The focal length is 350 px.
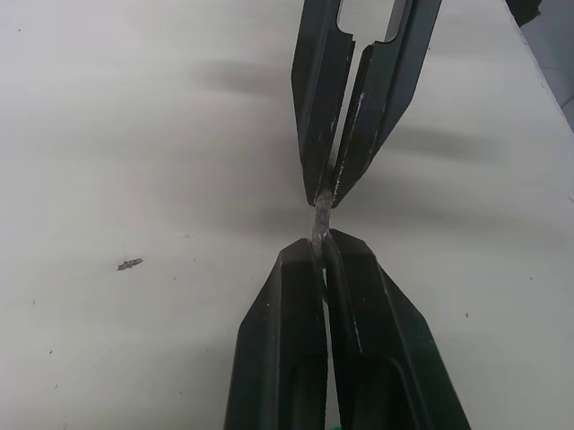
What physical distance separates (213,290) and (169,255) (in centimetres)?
2.0

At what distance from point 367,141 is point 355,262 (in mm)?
43

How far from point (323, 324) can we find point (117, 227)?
9.0 cm

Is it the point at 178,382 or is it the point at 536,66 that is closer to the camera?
the point at 178,382

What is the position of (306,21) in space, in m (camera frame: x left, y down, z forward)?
(-0.005, -0.053, 0.097)

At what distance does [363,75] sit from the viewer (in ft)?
0.31

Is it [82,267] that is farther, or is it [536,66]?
[536,66]

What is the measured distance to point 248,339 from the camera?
64mm

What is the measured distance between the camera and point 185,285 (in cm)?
11.2

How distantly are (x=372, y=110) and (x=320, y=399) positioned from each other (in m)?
0.07

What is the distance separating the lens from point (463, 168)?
0.14 meters

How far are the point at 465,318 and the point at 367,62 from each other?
3.28 inches

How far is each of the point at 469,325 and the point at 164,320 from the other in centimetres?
9.4

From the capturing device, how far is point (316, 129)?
10.5 centimetres

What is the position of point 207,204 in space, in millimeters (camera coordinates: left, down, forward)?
(29, -3, 128)

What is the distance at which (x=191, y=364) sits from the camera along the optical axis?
9.9cm

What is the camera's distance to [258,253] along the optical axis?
117mm

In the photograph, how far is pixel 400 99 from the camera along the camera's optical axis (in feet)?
0.32

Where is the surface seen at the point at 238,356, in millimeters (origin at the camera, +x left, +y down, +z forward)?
(9, 25, 62)

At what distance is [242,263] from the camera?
116 mm

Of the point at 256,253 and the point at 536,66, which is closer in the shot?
the point at 256,253
